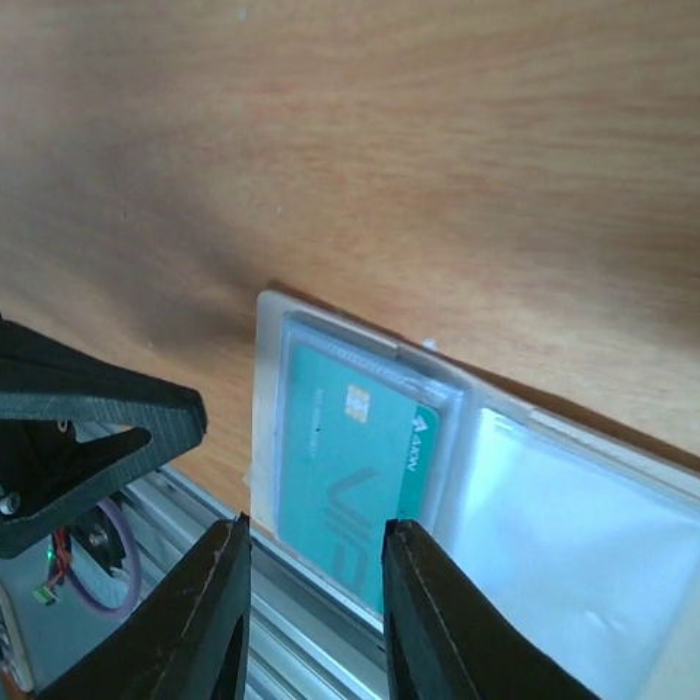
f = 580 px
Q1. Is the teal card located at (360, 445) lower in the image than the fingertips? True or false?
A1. false

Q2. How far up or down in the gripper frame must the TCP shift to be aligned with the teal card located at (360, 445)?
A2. down 35mm

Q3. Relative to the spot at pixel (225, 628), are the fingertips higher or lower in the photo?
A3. higher

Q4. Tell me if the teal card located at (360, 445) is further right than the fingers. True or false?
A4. true

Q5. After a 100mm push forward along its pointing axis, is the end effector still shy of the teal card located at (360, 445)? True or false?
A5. false

